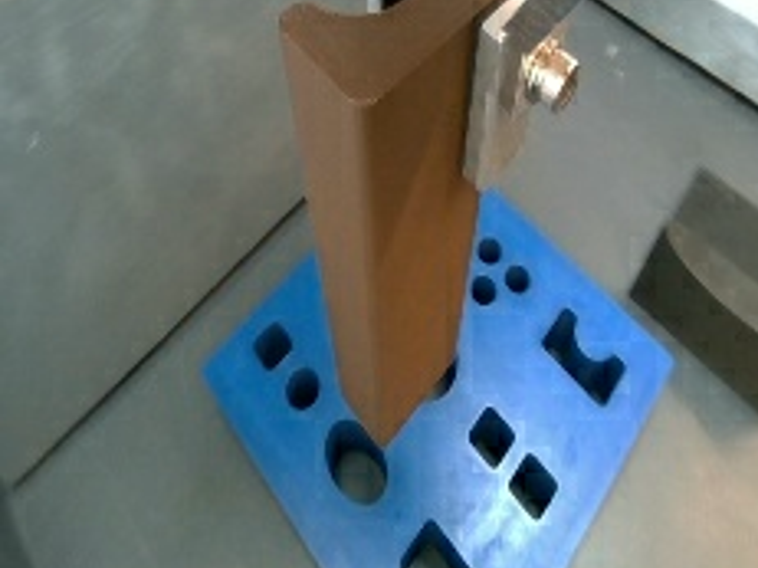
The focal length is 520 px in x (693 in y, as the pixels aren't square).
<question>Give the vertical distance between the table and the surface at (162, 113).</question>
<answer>Its height is 104mm.</answer>
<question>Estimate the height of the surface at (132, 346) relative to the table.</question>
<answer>It's 17mm up.</answer>
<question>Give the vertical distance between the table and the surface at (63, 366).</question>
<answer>Its height is 39mm.</answer>
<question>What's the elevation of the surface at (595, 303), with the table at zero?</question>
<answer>It's 49mm up.</answer>
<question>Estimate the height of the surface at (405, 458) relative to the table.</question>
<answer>Its height is 49mm.</answer>
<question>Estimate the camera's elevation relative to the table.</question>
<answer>The camera is at 374mm.</answer>
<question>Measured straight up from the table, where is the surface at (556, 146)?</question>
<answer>It's 0mm up.</answer>
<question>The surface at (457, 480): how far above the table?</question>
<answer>Its height is 50mm.</answer>
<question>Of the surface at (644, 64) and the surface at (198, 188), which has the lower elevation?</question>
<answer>The surface at (644, 64) is lower.</answer>
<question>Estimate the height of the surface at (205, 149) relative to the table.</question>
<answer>It's 74mm up.</answer>
